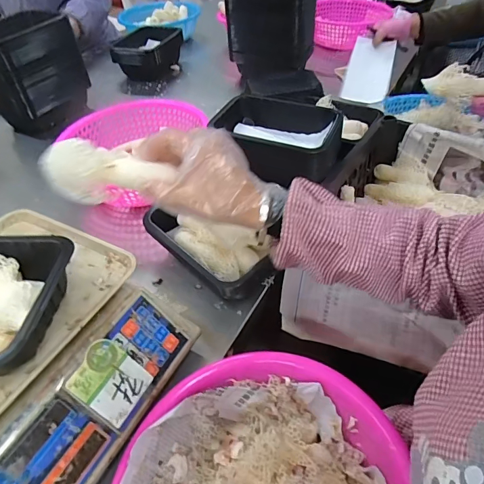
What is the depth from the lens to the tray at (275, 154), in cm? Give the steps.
Edges: (209, 124), (341, 147)
Actual span across the line of sight ≈ 25.4 cm
Apparent span = sqrt((341 - 209)^2 + (147 - 124)^2) = 134 px
Focal length ≈ 380 px
Depth = focal length * actual span / apparent span = 380 * 25.4 / 134 = 72.0 cm
